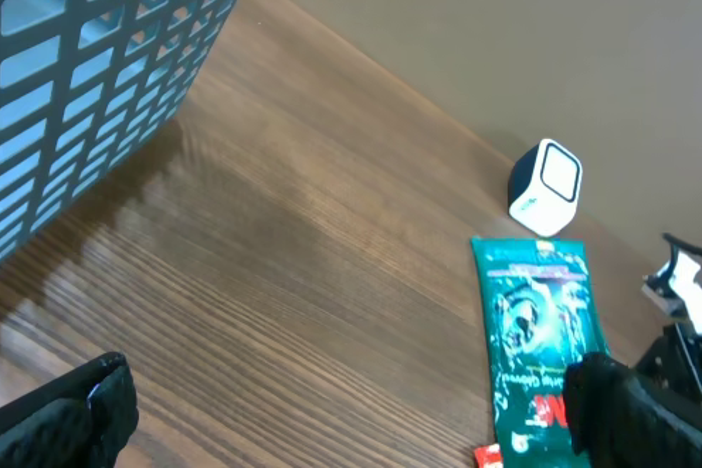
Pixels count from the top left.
- If pixel rows were numbered from the bottom of the photo upward, which of the scanner or the packet at (x=541, y=328) would sit on a lower-numbered row?
- the packet
- With y measured upward from the image's bottom edge, which of the packet at (x=541, y=328) or the scanner comes first when sorting by y ascending?
- the packet
